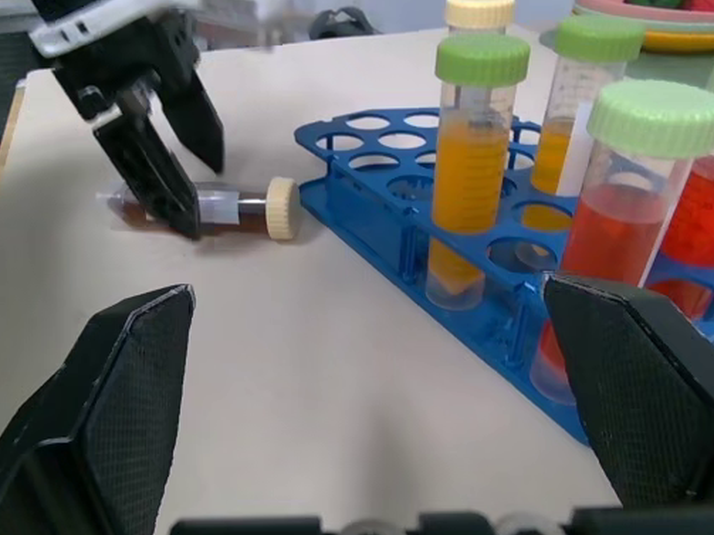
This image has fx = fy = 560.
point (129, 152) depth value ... 272 mm
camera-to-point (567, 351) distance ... 97 mm
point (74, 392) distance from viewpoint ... 63 mm
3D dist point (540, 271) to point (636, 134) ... 78 mm
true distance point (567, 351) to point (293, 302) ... 189 mm
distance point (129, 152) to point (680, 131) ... 229 mm
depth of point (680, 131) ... 159 mm
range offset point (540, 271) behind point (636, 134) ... 67 mm
